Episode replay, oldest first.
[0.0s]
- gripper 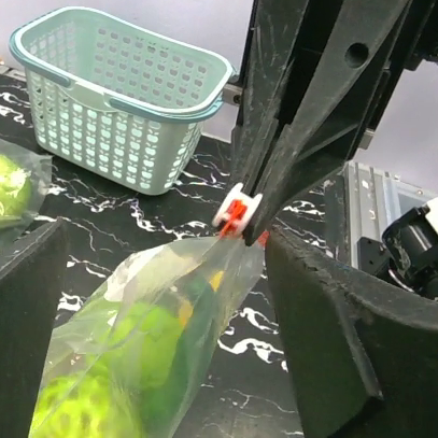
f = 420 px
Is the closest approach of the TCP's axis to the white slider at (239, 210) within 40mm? yes
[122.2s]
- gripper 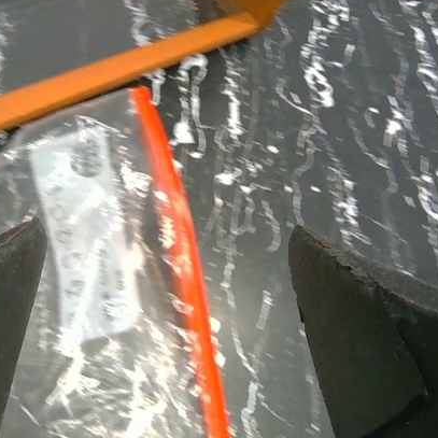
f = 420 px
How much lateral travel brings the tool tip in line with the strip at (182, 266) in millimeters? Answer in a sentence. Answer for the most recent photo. I need to move sideways to line up with the strip at (182, 266), and the move is 10mm to the right.
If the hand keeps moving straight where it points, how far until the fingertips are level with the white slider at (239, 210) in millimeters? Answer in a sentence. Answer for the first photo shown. Moving straight along its axis, the tool tip reaches the level of the white slider at (239, 210) after 11mm.
